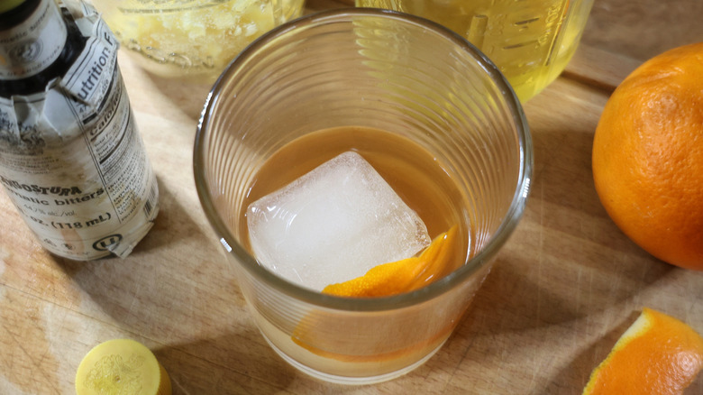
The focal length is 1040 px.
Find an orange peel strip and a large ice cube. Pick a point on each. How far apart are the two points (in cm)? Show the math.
Orange peel strip: at (399, 272), depth ≈ 28.9 cm
Large ice cube: at (333, 224), depth ≈ 31.1 cm
Difference in the image plane ≈ 2.3 cm
Depth difference = 31.1 − 28.9 = 2.2 cm
Total distance = √(difference in the image plane² + depth difference²) = √(2.3² + 2.2²) = 3.2 cm
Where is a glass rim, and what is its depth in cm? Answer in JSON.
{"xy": [390, 299], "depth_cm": 25.3}
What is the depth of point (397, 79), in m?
0.320
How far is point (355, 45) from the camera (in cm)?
31.0
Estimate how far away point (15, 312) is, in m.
0.322
